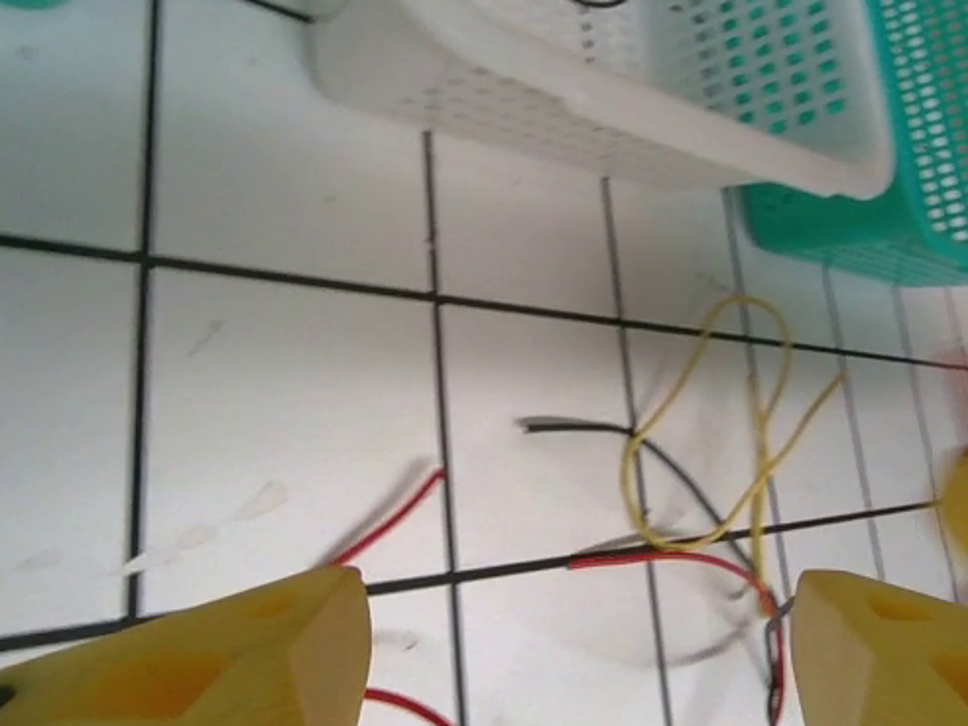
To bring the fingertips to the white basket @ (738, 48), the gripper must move 3.3 in right, 0.9 in up and 13.5 in forward.
